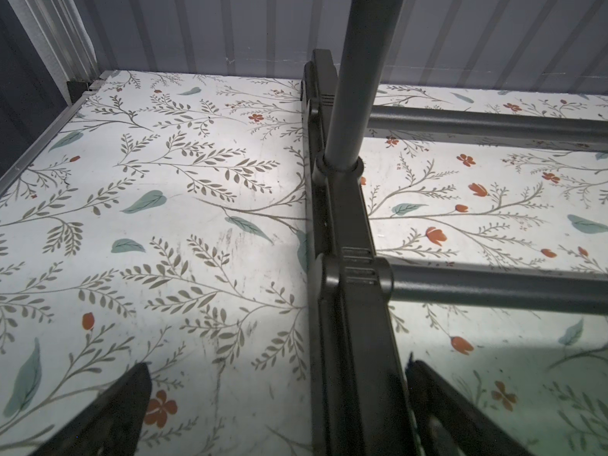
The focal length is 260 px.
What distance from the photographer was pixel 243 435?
115mm

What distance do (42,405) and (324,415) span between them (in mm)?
131

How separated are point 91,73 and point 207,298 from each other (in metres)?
0.379

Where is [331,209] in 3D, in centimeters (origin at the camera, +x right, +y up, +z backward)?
(1.5, 1.0, -15.4)

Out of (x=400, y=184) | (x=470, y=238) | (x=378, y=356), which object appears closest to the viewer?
(x=378, y=356)

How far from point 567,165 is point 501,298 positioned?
219 mm

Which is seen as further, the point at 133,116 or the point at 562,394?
the point at 133,116

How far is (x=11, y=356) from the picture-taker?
11.8 centimetres

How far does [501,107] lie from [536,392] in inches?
12.29

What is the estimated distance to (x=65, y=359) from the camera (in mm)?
121

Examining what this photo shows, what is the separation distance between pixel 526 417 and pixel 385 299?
0.294 feet

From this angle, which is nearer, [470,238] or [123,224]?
[123,224]

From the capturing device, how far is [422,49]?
0.368 metres

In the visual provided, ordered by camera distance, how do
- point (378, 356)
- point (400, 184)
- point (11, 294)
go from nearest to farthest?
point (378, 356) → point (11, 294) → point (400, 184)

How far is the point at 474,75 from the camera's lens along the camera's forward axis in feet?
1.313

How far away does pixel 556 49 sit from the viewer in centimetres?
38.3

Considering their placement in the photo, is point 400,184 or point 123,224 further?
point 400,184

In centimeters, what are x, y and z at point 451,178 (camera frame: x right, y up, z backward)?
(12.9, 4.1, -24.5)

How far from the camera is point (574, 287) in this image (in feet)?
0.504

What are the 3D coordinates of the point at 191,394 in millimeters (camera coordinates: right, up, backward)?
(-55, -76, -121)

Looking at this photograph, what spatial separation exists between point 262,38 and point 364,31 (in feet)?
0.920

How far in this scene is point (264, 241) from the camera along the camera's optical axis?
179 millimetres

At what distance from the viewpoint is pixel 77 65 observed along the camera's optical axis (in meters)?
0.313
